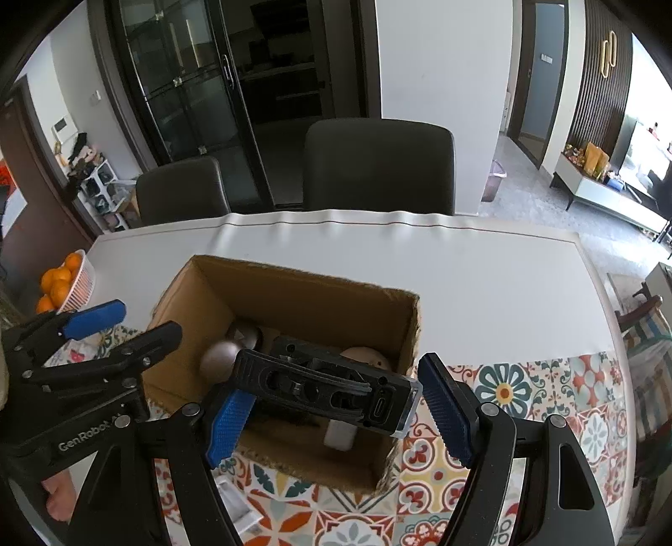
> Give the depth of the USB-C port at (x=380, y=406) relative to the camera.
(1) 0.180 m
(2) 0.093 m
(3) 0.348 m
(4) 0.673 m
(2)
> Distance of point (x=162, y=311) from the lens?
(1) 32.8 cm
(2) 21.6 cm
(2)
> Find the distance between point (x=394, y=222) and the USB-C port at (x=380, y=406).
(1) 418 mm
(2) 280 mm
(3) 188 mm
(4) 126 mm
(1)
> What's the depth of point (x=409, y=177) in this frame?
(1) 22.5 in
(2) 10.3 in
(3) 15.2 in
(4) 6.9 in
(1)
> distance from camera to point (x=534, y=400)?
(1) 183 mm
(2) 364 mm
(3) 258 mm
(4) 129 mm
(3)
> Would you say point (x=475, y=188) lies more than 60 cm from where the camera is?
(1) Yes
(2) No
(1)
